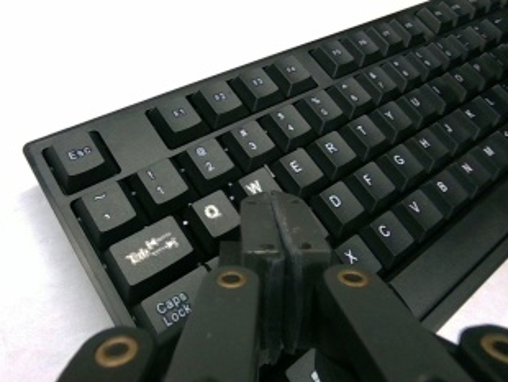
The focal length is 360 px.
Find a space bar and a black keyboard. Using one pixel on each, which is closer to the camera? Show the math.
Space bar: at (441, 266), depth ≈ 13.0 cm
Black keyboard: at (408, 120), depth ≈ 15.7 cm
Depths: 13.0 < 15.7
Answer: space bar
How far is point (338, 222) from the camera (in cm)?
12.7
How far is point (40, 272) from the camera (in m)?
0.12
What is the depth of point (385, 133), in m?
0.16
